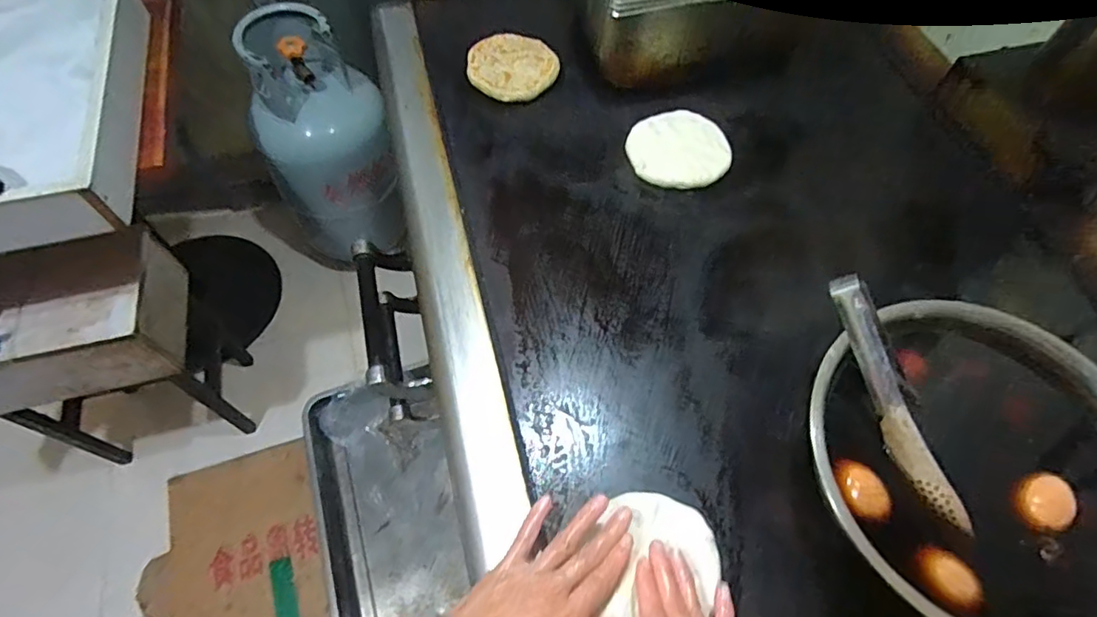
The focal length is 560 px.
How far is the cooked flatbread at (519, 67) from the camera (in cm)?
75.6
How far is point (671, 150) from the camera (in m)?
0.680
